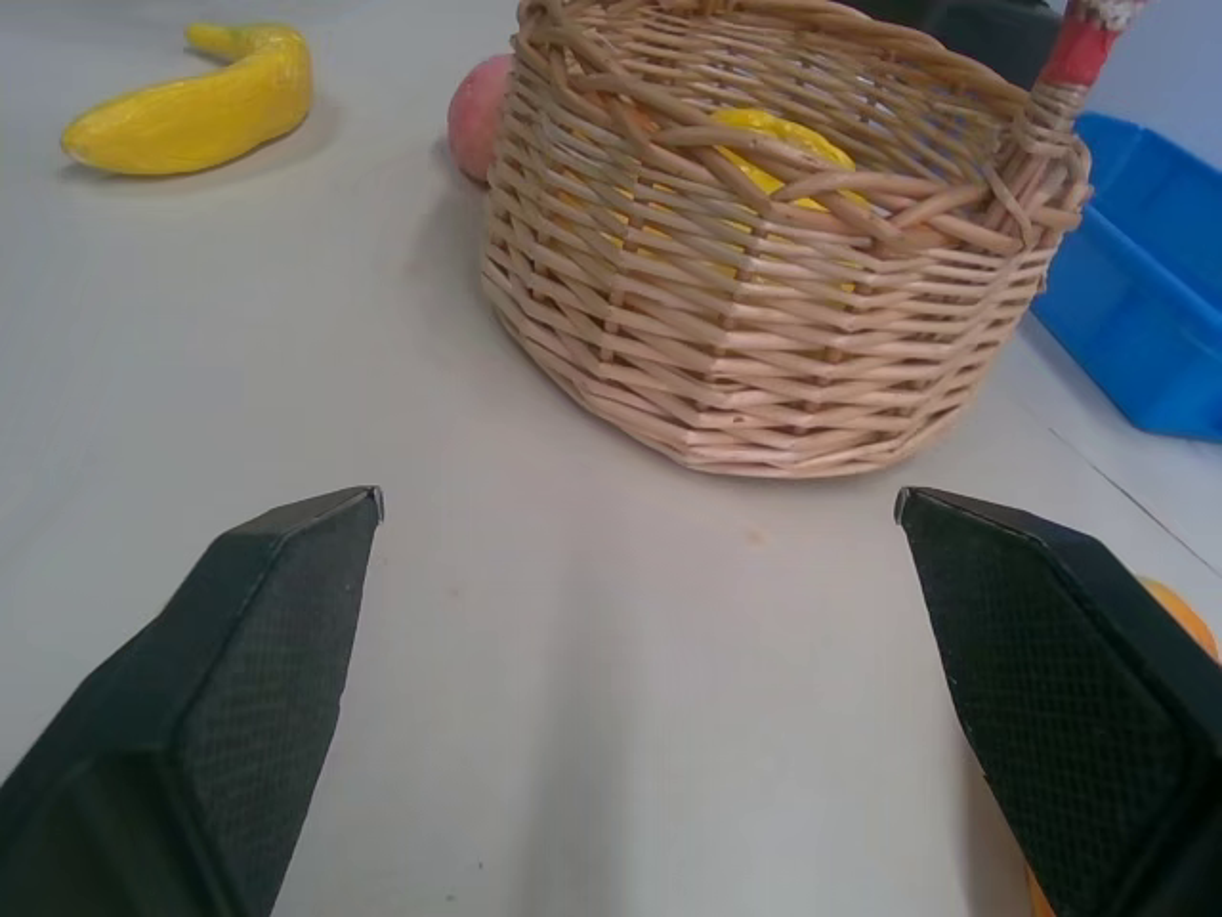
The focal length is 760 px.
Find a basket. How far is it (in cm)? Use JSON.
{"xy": [804, 325], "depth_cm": 21.1}
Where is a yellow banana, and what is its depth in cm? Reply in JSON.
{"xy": [184, 125], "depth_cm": 29.2}
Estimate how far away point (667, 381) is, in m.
0.23
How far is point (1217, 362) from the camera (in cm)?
33.8
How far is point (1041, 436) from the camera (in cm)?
33.4
